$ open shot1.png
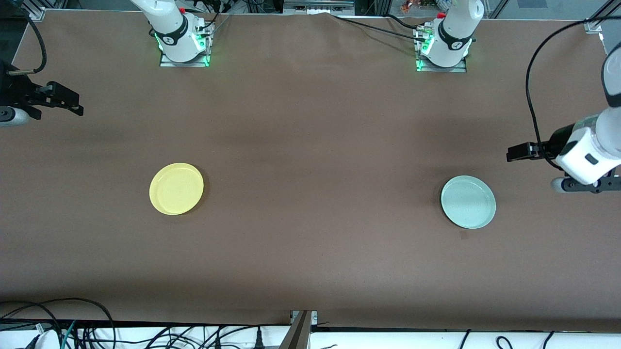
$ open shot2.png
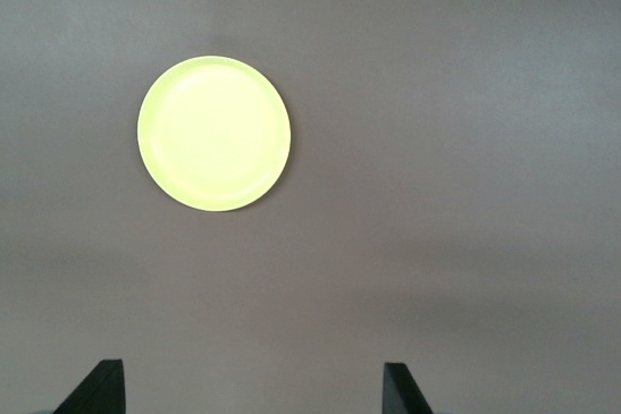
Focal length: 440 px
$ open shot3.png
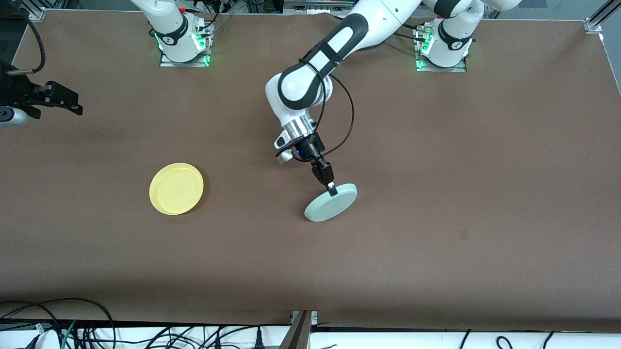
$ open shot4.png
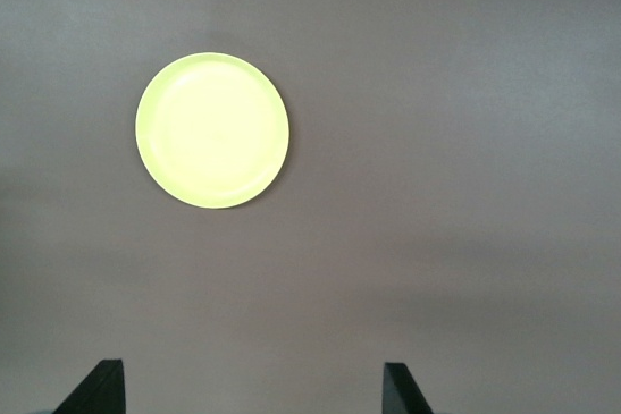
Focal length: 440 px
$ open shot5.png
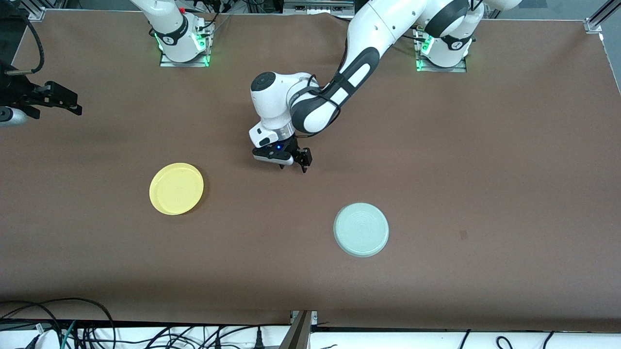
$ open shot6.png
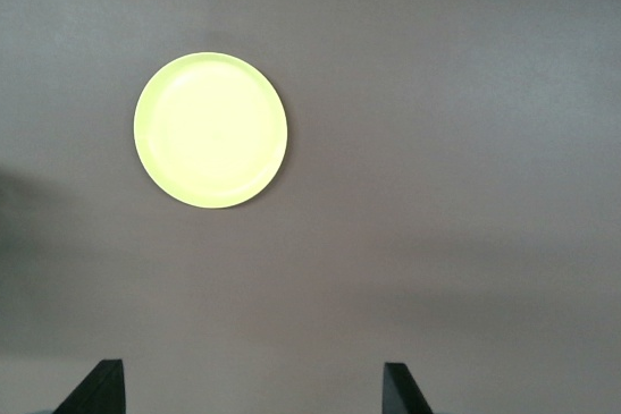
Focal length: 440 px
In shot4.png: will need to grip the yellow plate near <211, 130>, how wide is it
18.7 cm.

